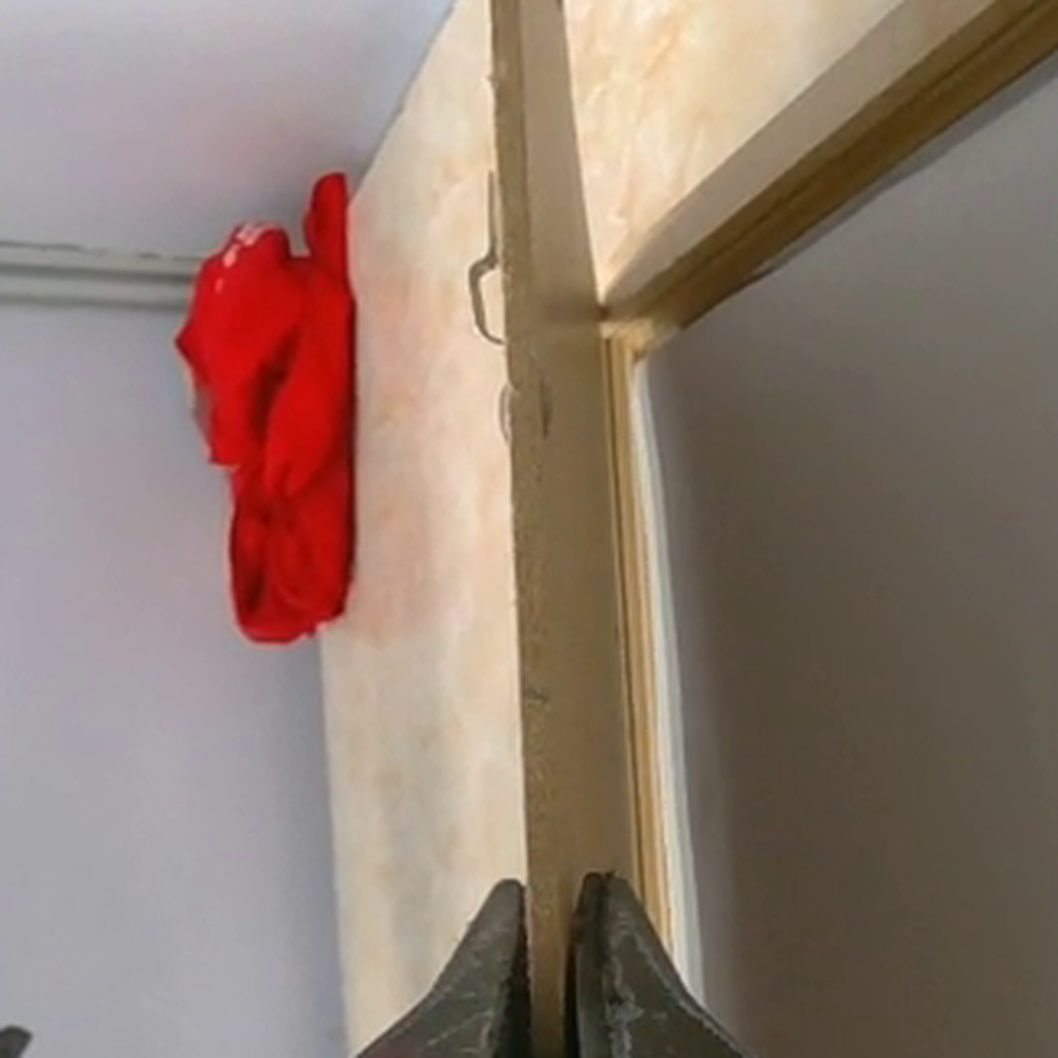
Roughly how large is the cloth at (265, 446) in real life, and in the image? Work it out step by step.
Real size ≈ 24.2 cm
Opposite edges: (265, 226), (265, 642)
Size in the image = 642 - 226 = 416 px
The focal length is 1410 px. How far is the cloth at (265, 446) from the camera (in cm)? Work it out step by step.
Distance = focal length × real size / size in the image = 1410 × 24.2 / 416 = 82.0 cm
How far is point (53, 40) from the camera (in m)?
0.667
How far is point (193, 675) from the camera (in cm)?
95.2
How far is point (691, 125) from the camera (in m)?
0.399
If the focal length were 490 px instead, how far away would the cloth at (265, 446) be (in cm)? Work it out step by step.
Distance = focal length × real size / size in the image = 490 × 24.2 / 416 = 28.5 cm
